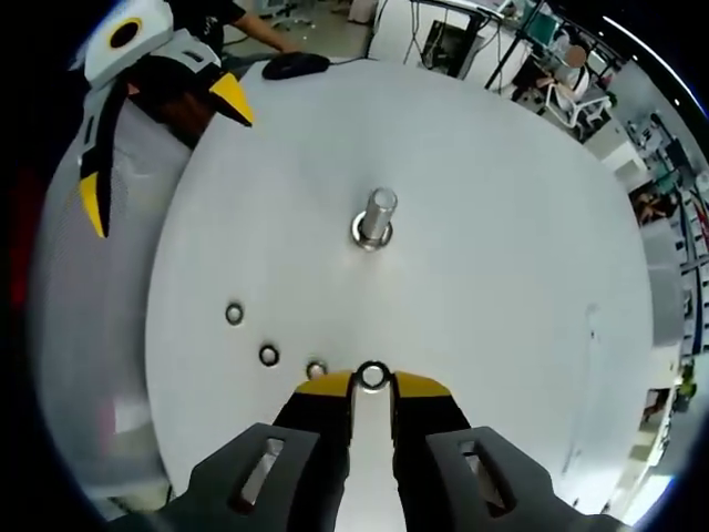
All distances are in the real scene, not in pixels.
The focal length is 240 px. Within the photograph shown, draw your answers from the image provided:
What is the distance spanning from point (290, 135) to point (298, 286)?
0.18 meters

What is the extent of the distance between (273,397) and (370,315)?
11.0 cm

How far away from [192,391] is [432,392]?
0.21 metres

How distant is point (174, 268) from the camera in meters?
0.18

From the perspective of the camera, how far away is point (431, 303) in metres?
0.20

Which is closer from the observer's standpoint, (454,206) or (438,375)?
(438,375)

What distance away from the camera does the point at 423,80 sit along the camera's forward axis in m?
0.30

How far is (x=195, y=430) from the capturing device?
0.14m

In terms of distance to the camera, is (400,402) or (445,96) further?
(445,96)

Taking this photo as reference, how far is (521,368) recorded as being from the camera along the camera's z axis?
0.20 m

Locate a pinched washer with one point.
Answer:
[373,376]

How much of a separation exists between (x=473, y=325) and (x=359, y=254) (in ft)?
0.41

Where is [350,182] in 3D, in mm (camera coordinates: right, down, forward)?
(-13, -88, 223)

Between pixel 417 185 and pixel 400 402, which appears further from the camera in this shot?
pixel 417 185

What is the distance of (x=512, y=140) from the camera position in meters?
0.28

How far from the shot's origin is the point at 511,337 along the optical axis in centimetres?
20.3

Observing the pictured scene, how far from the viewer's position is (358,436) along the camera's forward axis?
0.16 metres

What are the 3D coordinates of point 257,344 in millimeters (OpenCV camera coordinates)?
(-89, 61, 176)
